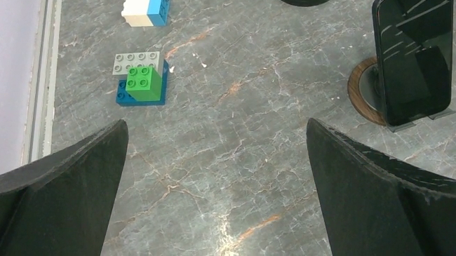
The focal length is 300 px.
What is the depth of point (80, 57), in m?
0.473
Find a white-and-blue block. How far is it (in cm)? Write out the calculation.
Position in the image: (146, 8)
Endpoints: (125, 3), (169, 3)
Span in the image = 169 - 125 = 44 px
Real span ≈ 6.6 cm
Depth = focal length × real span / span in the image = 300 × 6.6 / 44 = 45.0 cm
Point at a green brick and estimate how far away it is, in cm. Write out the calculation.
Position in the image: (144, 80)
Endpoints: (126, 84), (161, 84)
Span in the image = 161 - 126 = 35 px
Real span ≈ 4.4 cm
Depth = focal length × real span / span in the image = 300 × 4.4 / 35 = 37.7 cm
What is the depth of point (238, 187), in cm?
36.3
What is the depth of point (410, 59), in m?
0.291
